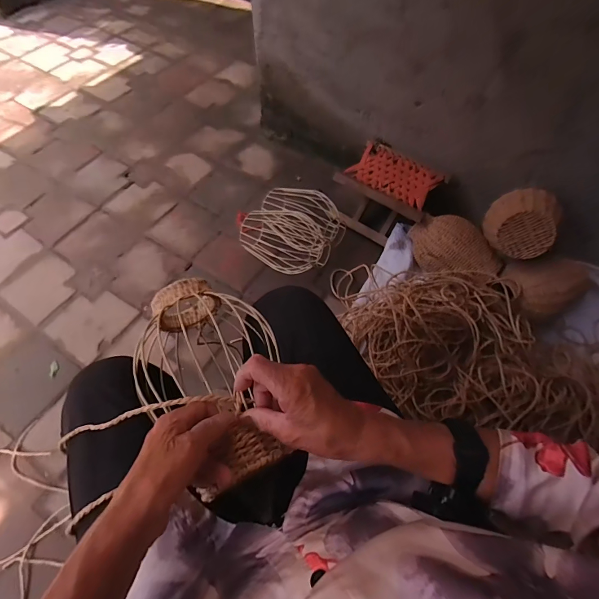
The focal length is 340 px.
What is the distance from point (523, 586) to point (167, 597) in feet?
0.905

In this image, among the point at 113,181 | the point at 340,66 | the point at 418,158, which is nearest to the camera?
the point at 340,66

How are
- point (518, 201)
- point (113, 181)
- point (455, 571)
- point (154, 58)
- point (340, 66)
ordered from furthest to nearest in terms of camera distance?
point (154, 58) → point (113, 181) → point (340, 66) → point (518, 201) → point (455, 571)

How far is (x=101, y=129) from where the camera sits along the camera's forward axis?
140.2cm

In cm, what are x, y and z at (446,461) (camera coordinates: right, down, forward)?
(12.9, 14.2, 30.1)

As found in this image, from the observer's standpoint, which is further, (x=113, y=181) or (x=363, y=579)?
(x=113, y=181)

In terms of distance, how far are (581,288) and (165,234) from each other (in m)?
1.300

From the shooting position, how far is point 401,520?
28.4 centimetres

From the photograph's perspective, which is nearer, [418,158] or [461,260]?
[461,260]

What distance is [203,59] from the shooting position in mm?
1647

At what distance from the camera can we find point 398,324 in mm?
751

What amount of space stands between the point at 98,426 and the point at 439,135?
108.9 cm

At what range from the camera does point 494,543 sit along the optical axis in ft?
0.755

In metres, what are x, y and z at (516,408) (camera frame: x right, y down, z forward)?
(0.473, 0.237, 0.747)

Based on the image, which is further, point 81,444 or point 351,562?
point 81,444

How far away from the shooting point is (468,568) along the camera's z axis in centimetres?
21.3

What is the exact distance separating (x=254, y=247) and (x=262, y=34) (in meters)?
0.671

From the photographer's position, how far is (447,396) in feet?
2.596

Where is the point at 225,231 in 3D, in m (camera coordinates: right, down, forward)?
(-0.245, -0.225, 1.141)

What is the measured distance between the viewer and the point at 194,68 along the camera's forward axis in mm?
1613

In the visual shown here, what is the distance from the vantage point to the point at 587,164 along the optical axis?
987 millimetres

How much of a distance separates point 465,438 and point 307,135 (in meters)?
1.221

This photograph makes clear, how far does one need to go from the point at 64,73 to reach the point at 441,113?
1.753m
